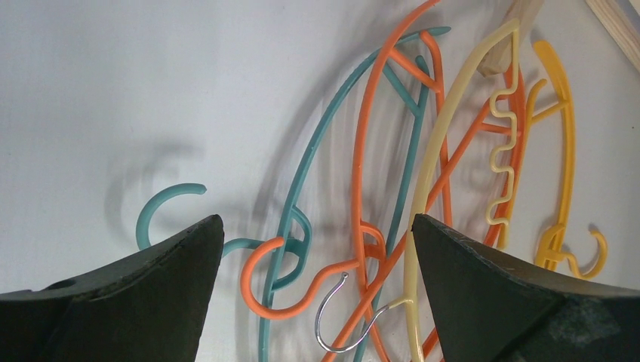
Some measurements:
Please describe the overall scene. Several hangers in teal, orange and yellow lie overlapping on a pale, plain surface. One of them has a silver-coloured hook, and pieces that appear to be made of wood are visible near the upper right. Two dark gripper fingers extend into the lower part of the view.
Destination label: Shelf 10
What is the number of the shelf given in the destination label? The destination label gives shelf number 10.
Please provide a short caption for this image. Colourful hangers on a pale surface
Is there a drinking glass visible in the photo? No, there is no drinking glass visible in the photo.
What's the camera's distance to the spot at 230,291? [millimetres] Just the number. 238
